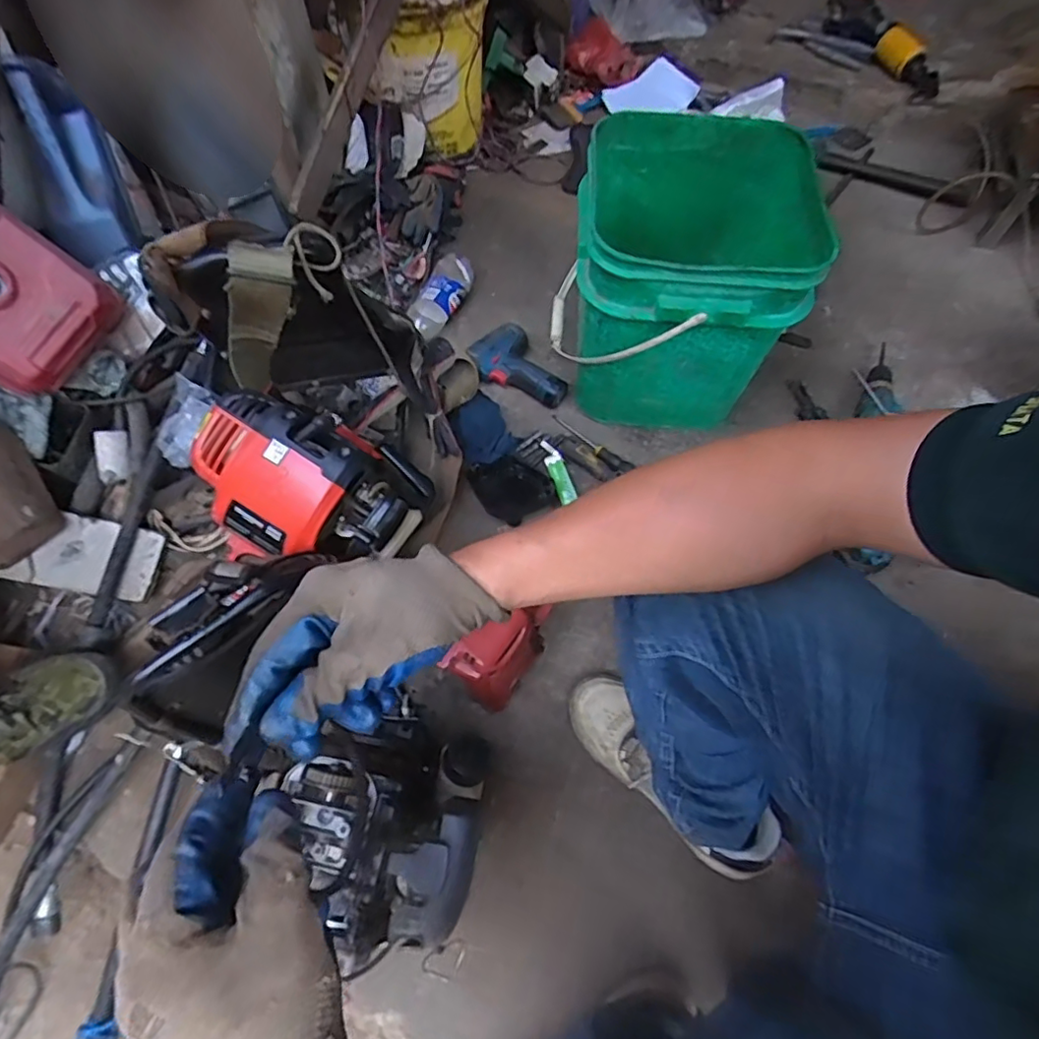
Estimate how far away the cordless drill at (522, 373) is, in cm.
101.8
